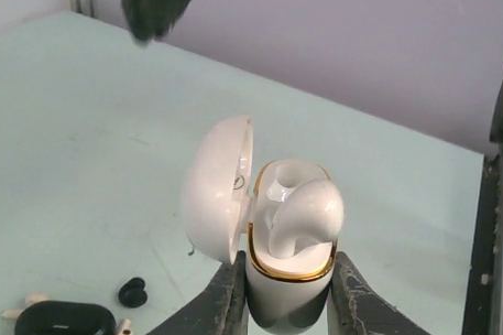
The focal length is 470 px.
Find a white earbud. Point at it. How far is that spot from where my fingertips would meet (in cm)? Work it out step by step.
Where the fingertips would meet: at (293, 260), depth ~ 14.9 cm
White earbud: at (309, 214), depth ~ 10.5 cm
Forward = object depth - fingertip depth = 10.5 - 14.9 = -4.4 cm
Right of the fingertips ~ 0.4 cm
Down from the fingertips ~ -1.5 cm
Distance = sqrt(forward**2 + right**2 + down**2) = sqrt((-4.4)**2 + 0.4**2 + (-1.5)**2) = 4.7 cm
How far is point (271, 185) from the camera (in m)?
0.13
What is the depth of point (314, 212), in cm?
10.5
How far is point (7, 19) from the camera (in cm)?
68.5
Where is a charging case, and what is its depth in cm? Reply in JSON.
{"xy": [228, 211], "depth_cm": 10.5}
